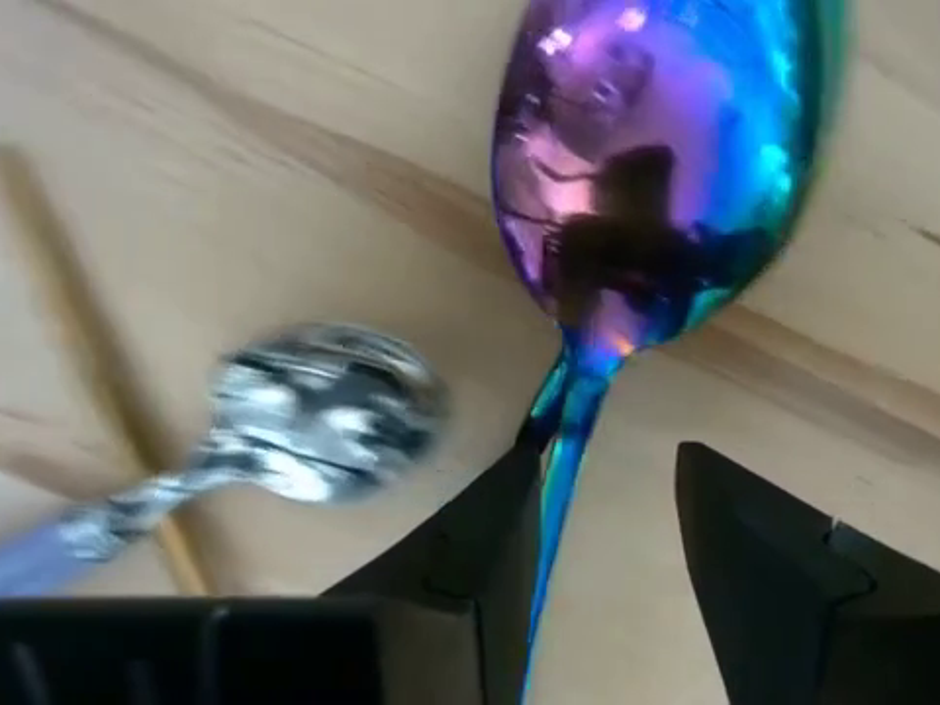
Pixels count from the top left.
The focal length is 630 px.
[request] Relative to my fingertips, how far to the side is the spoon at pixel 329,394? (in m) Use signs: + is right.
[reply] -0.051
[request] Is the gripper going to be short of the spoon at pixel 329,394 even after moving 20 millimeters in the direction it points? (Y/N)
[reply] N
